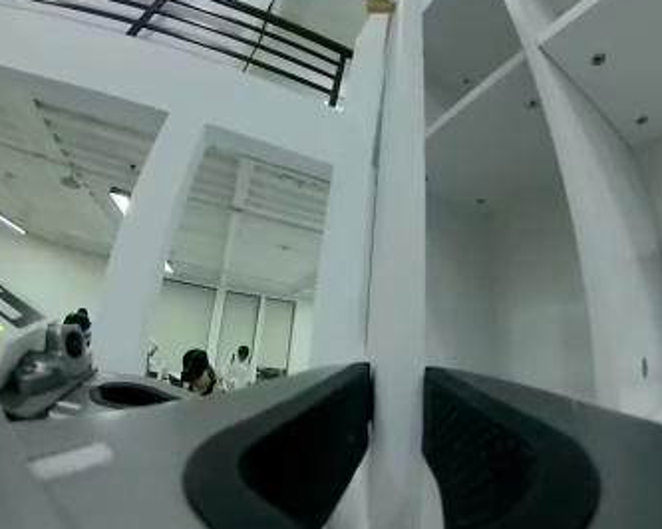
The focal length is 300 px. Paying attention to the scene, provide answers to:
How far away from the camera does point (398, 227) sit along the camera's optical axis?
115 millimetres

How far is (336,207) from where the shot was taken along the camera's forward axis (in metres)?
1.493

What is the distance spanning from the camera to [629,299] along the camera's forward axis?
13.5 cm

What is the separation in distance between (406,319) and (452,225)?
397 mm

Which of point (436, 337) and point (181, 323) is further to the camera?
point (181, 323)

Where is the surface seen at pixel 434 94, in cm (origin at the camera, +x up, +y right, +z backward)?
(34.8, 20.2, -52.4)

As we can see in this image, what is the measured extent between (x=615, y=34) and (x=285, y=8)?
156.07 inches

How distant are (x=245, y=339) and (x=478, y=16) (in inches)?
263.84

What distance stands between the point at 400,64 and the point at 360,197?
1074mm

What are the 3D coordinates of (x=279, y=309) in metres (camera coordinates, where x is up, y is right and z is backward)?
(-0.998, -1.156, -6.826)

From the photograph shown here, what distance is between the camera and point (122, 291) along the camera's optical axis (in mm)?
1248

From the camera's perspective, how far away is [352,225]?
121.3 centimetres

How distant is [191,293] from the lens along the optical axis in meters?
5.842

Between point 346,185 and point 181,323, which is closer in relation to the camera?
point 346,185

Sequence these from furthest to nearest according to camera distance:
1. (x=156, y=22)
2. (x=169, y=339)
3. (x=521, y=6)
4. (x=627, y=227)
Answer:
(x=169, y=339)
(x=156, y=22)
(x=521, y=6)
(x=627, y=227)

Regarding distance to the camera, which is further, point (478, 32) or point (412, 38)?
point (478, 32)

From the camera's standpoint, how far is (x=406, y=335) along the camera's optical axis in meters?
0.108

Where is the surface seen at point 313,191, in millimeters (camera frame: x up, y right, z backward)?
(597, -159, -2463)

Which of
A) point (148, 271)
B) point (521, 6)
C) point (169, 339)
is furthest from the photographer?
point (169, 339)

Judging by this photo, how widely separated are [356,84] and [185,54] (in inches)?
41.68

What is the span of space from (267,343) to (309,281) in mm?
2346

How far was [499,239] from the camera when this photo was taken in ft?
1.537

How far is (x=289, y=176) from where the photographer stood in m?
2.257
